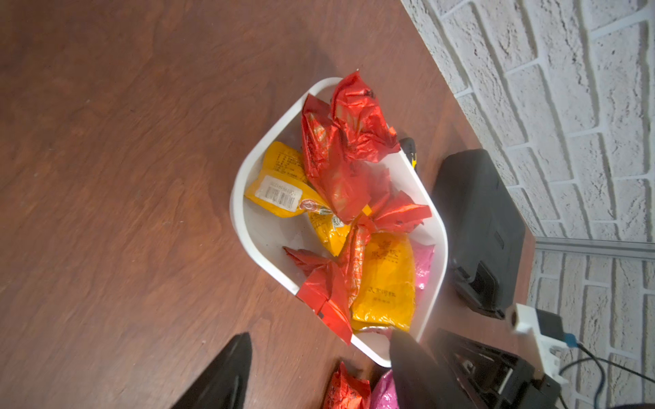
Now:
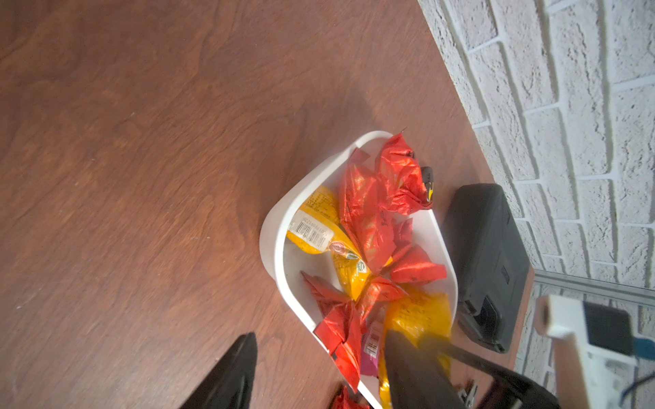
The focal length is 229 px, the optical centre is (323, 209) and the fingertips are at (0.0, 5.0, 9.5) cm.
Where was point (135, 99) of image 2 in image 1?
[89, 86]
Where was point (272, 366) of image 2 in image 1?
[263, 346]
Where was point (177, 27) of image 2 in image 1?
[125, 11]
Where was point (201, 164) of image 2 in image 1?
[166, 148]
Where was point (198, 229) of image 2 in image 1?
[170, 213]
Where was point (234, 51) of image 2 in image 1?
[189, 32]
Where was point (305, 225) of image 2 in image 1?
[273, 189]
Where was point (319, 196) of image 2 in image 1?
[285, 158]
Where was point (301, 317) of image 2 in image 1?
[285, 285]
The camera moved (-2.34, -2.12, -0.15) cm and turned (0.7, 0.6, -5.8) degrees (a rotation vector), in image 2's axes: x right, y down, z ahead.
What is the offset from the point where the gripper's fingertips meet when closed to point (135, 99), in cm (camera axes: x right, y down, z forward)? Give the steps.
Same point in image 1: (89, 86)
Lens distortion: small
Corrected for the turn = (89, 86) rotated by (-0.7, -0.6, 5.8) degrees = (99, 65)
Shift in x = 99 - 135 = -36 px
Pixels from centre = 99 - 323 = -224 px
Depth = (focal length · move right - pixels from centre · move ahead) / shift = (229 · (-2.34) - (-224) · (-0.15)) / (-36) = (-535.86 - 33.6) / (-36) = -569.46 / (-36) = 15.8 cm
Right of the camera ≈ -12.9 cm
Down from the camera ≈ -7.2 cm
Offset = (right, down, depth) - fingertips = (-12.9, -7.2, 15.8) - (0.0, 5.0, 9.5) = (-12.9, -12.2, 6.3) cm
If I closed now, would that point be between the fingertips? no
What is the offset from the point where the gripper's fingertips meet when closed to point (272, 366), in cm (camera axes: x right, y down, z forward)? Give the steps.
Same point in image 1: (263, 346)
Lens distortion: small
Corrected for the turn = (263, 346) rotated by (-0.7, -0.6, 5.8) degrees = (246, 343)
Shift in x = 246 - 272 = -26 px
Pixels from centre = 246 - 323 = -77 px
Depth = (focal length · move right - pixels from centre · move ahead) / shift = (229 · (-2.34) - (-77) · (-0.15)) / (-26) = (-535.86 - 11.55) / (-26) = -547.41 / (-26) = 21.1 cm
Right of the camera ≈ -4.6 cm
Down from the camera ≈ 13.5 cm
Offset = (right, down, depth) - fingertips = (-4.6, 13.5, 21.1) - (0.0, 5.0, 9.5) = (-4.6, 8.5, 11.6) cm
If I closed now, would that point be between the fingertips? no
